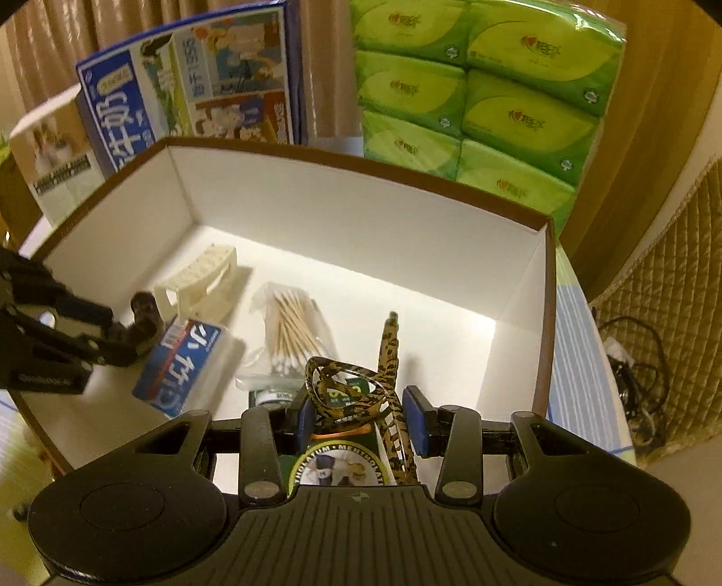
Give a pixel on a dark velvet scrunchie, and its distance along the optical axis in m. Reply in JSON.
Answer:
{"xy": [145, 311], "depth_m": 0.239}

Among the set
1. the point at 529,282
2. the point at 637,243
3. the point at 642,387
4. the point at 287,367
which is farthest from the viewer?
the point at 637,243

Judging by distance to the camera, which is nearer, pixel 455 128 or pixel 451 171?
pixel 455 128

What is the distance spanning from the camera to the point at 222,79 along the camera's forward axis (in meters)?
0.282

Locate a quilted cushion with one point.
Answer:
(668, 343)

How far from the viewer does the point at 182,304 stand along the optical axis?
0.230 metres

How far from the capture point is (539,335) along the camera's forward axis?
0.149 metres

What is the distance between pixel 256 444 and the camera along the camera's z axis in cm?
7.5

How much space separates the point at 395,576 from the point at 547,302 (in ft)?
0.508

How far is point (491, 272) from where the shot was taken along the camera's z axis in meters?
0.240

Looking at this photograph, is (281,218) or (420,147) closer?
(281,218)

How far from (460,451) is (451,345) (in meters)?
0.201

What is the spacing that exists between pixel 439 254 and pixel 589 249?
623 mm

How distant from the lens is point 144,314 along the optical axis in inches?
9.35

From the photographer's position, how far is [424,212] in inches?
8.84

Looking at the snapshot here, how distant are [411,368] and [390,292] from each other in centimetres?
7.2

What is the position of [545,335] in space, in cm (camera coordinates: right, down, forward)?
(8.9, 1.0, 14.4)

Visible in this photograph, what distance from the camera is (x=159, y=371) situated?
0.214m

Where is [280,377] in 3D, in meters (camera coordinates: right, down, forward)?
(-0.053, 0.043, 0.224)

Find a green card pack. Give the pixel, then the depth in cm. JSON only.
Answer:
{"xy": [343, 464], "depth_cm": 21.0}
